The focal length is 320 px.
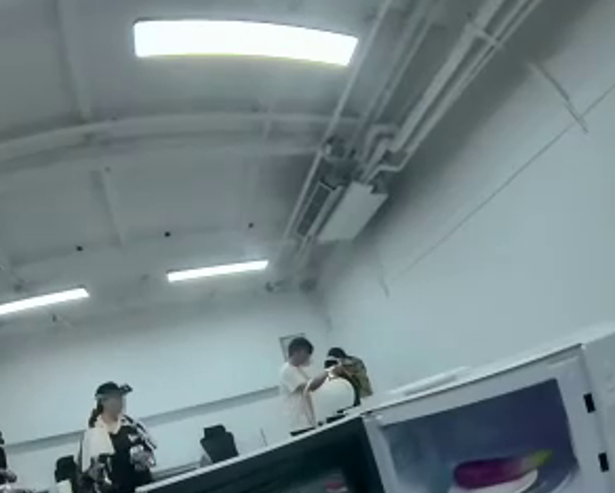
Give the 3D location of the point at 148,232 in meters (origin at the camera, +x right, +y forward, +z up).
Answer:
(-1.822, 3.531, 0.225)

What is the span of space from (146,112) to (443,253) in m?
2.856

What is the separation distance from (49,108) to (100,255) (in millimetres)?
1830

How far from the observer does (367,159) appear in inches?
120.57

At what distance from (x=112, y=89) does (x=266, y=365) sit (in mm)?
3707

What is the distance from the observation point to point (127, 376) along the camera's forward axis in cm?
364.8

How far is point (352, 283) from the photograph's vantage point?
14.286 feet

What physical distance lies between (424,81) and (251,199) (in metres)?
2.110

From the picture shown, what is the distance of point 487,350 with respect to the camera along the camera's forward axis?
97.00 inches

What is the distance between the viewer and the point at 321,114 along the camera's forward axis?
9.861 feet

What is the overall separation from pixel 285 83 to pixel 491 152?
1.734 meters

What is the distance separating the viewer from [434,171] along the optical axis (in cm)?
297.8

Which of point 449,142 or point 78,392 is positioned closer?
point 449,142

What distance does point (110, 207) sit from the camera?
2954 millimetres

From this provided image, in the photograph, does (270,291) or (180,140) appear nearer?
(180,140)

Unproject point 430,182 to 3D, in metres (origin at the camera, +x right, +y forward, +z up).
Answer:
(1.160, 3.041, 0.644)

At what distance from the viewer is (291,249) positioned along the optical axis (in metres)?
4.305

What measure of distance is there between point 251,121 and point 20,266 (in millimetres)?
3036

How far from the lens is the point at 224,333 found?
4.373 m

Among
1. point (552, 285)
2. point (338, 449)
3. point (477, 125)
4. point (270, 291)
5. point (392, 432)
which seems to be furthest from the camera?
point (270, 291)

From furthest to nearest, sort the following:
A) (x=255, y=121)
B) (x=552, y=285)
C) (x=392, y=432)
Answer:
(x=255, y=121) > (x=552, y=285) > (x=392, y=432)

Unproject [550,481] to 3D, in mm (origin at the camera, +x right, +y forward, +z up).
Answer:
(372, 318, -316)

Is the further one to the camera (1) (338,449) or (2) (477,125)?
(2) (477,125)
